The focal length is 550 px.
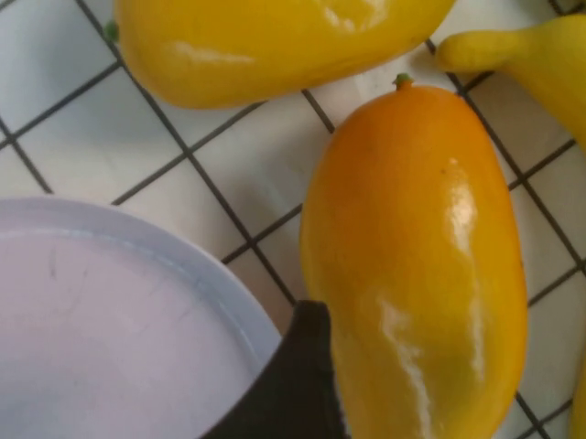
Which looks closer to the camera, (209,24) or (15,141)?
(209,24)

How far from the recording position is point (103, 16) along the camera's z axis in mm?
209

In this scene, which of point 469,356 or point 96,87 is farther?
point 96,87

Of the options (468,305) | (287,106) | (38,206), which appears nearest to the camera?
(468,305)

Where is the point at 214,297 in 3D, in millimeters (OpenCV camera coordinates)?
(-27, 24, 202)

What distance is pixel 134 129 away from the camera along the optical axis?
0.208m

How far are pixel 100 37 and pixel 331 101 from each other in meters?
0.090

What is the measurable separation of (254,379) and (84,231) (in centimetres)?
8.1

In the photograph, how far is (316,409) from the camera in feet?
0.231

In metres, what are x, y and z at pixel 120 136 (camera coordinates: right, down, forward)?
(-0.063, -0.036, 0.208)

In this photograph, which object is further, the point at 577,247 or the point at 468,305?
the point at 577,247

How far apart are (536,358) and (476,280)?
0.092 m

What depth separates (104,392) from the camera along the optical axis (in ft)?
0.664

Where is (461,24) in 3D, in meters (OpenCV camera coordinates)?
(0.069, -0.083, 0.224)

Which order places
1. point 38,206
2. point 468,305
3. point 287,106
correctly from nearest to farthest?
point 468,305 → point 38,206 → point 287,106

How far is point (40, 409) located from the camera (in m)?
0.201

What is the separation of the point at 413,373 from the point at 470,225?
0.142ft

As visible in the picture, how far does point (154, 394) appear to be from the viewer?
204 mm

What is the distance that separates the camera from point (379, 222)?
6.09 inches

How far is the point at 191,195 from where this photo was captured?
21.0 cm

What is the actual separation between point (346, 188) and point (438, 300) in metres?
0.041

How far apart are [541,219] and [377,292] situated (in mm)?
103

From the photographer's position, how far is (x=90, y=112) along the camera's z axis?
207 millimetres
